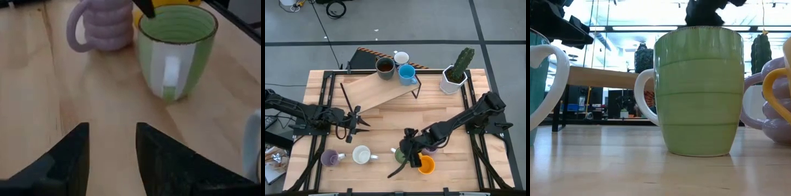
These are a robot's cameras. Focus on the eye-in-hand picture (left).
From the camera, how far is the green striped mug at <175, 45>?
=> about 26.1 cm
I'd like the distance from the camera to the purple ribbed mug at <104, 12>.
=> about 36.0 cm
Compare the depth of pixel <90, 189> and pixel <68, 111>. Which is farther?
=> pixel <68, 111>
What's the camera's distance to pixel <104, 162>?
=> about 28.3 cm
